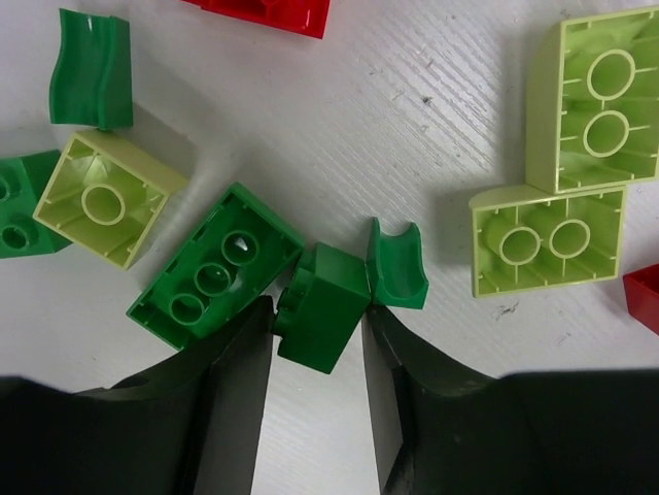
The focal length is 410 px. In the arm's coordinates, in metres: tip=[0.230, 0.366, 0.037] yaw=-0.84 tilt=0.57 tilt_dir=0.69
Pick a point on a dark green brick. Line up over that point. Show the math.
Dark green brick: at (327, 288)
Going straight down, the gripper lands at: (317, 303)
Error right in the picture ≈ 0.004 m
Error up in the picture ≈ 0.014 m
Picture right, in the arm's axes = (cos(yaw), sin(yaw)) = (cos(-0.84), sin(-0.84)) = (0.667, -0.745)
Picture up, in the arm's axes = (-sin(yaw), cos(yaw)) = (0.745, 0.667)
Move = error right × picture right + error up × picture up = 0.004 × (0.667, -0.745) + 0.014 × (0.745, 0.667) = (0.013, 0.006) m
Target = tip + move = (0.230, 0.366) + (0.013, 0.006) = (0.243, 0.372) m
Length of the move = √(0.013² + 0.006²) = 0.014 m
Lined up before the move (within 0.02 m)? 0.014 < 0.02, so yes
